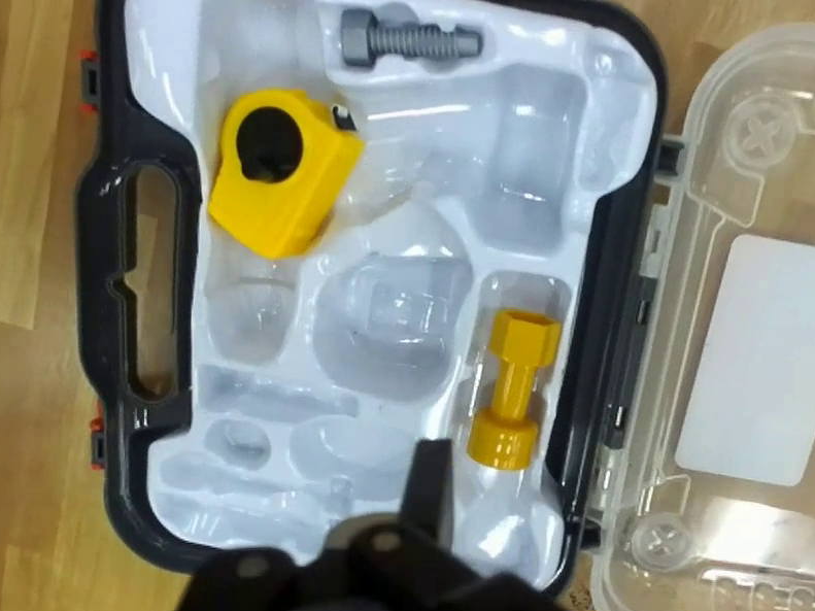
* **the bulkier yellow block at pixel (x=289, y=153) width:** 0.049 m.
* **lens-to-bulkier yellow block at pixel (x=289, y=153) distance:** 0.299 m.
